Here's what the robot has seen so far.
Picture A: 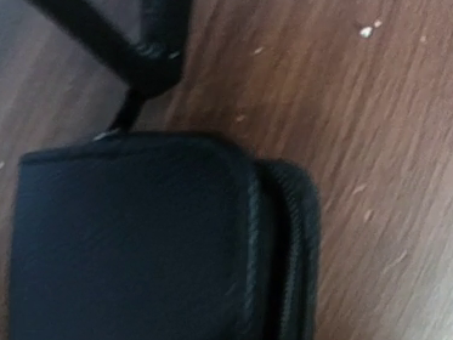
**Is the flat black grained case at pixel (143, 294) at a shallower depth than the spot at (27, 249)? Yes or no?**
yes

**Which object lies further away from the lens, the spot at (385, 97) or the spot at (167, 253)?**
the spot at (385, 97)

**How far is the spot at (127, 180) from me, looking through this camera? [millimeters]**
around 111 millimeters

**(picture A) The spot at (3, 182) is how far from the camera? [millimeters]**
around 170 millimeters

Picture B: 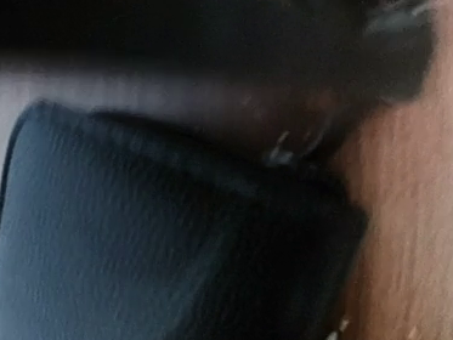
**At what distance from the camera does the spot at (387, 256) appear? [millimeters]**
around 88 millimeters

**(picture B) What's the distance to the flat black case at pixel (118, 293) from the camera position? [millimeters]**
around 95 millimeters

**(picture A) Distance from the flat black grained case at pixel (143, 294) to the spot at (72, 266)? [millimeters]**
around 31 millimeters

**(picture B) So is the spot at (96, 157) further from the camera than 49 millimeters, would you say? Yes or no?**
yes

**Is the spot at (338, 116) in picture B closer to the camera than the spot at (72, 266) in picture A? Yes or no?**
yes

